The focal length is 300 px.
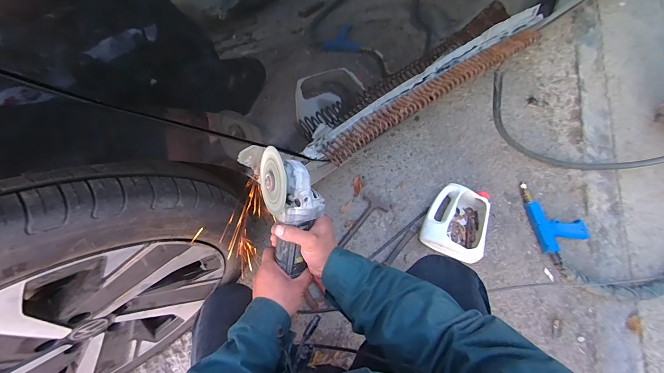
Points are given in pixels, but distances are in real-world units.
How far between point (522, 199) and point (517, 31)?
52.4 centimetres

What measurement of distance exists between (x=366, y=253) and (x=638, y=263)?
0.81 meters

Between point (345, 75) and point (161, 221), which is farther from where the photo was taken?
point (345, 75)

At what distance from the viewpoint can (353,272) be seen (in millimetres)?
459

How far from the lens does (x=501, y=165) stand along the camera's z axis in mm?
1079

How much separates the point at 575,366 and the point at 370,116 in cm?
88.0

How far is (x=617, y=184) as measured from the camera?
1.01 metres

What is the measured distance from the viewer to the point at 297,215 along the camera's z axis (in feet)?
1.46

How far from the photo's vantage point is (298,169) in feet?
1.42

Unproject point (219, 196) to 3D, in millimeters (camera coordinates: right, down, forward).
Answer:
(-195, 17, 521)

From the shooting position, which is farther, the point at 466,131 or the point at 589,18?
the point at 589,18

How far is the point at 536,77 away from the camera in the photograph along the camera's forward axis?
4.156 ft

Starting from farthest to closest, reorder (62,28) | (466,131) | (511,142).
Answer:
(466,131)
(511,142)
(62,28)

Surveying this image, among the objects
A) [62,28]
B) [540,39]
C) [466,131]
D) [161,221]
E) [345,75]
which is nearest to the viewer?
[62,28]

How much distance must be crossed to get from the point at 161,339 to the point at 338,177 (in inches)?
26.76

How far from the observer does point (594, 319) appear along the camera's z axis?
2.785 ft

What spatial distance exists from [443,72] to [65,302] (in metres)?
0.82

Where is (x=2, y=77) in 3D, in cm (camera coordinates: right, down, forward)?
(-21.3, -7.1, 19.4)

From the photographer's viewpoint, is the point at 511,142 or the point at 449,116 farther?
the point at 449,116

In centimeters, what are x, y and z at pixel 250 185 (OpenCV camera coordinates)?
(-13.4, -0.1, 49.7)

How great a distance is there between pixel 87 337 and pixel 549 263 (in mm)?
1165

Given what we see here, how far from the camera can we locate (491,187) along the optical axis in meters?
1.02

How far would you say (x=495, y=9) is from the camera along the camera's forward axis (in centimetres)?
79.7
